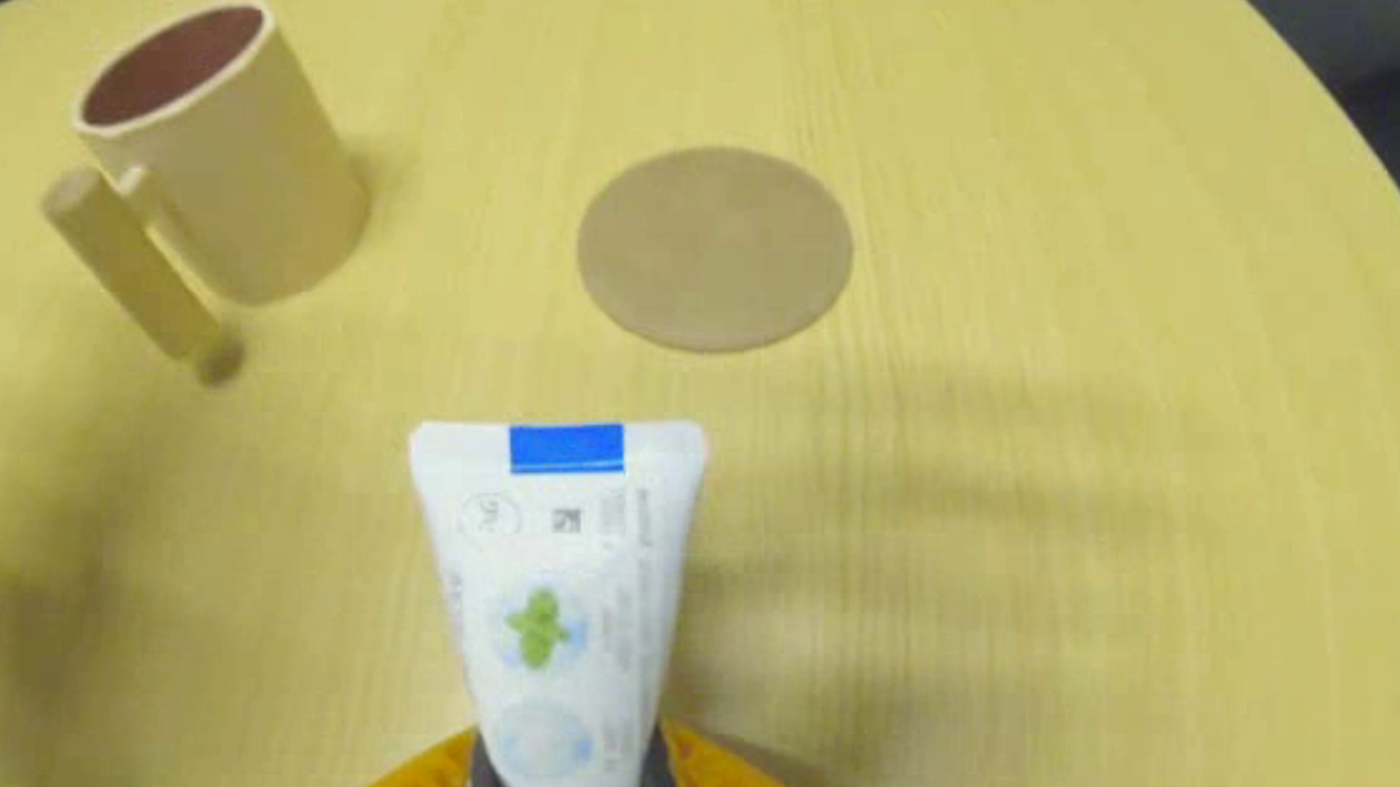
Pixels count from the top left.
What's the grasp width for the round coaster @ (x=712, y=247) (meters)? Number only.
0.091
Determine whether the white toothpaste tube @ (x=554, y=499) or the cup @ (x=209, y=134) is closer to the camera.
white toothpaste tube
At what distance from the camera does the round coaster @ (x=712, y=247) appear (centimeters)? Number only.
25.7
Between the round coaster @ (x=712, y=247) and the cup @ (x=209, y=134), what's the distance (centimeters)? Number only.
16.4
